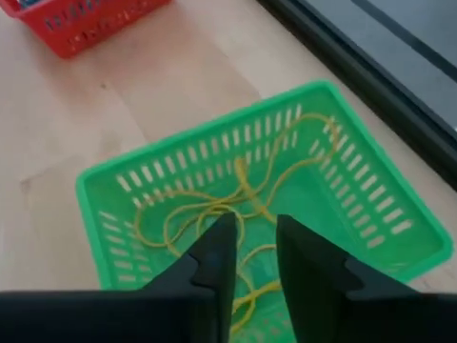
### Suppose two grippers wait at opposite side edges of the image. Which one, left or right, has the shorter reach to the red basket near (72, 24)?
Left.

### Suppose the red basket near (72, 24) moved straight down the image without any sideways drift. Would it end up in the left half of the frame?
Yes.

